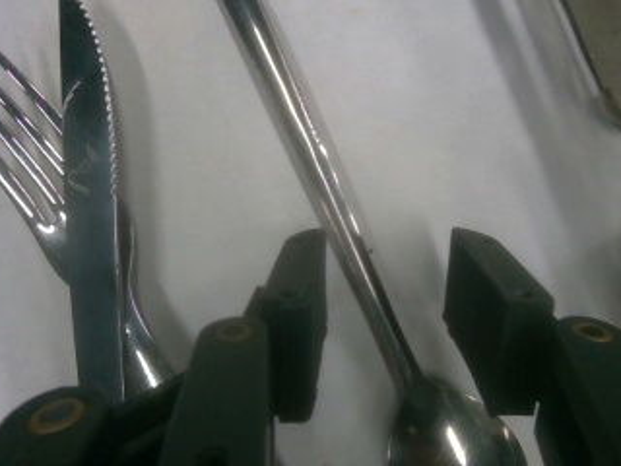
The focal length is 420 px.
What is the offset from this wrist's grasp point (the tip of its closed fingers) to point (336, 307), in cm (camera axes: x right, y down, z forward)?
(-1.2, 1.4, 0.4)

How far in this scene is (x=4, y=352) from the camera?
11.7 cm

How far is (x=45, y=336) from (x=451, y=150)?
0.394ft

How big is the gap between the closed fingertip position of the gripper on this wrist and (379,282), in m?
0.008

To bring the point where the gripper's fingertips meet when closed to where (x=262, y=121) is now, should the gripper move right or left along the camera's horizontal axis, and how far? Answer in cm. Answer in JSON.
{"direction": "left", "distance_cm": 3.2}

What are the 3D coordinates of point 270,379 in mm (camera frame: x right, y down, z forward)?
(-6, 22, 65)

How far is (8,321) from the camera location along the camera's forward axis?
0.12m

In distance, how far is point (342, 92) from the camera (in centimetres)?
11.8

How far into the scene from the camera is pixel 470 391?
0.372 feet

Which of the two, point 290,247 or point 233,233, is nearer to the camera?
point 290,247

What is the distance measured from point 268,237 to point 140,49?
0.06m

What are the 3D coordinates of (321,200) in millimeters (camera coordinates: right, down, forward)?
(3, -9, 117)

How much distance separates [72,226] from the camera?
0.11 meters

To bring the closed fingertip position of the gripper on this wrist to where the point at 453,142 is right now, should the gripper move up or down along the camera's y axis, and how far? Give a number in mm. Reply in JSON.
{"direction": "up", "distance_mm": 32}

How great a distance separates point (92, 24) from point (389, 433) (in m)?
0.13

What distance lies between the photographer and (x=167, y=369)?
0.11m

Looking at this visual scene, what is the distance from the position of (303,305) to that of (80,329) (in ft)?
0.22

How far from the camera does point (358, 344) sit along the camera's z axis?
0.377ft

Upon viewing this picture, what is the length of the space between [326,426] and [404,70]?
0.331ft

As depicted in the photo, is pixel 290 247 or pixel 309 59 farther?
pixel 309 59

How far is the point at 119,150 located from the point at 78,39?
0.03 meters

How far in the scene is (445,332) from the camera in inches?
4.50

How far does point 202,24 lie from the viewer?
11.9 cm

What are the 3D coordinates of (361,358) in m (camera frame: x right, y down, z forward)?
(0.014, 0.034, 0.115)

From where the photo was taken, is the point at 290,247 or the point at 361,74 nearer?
the point at 290,247
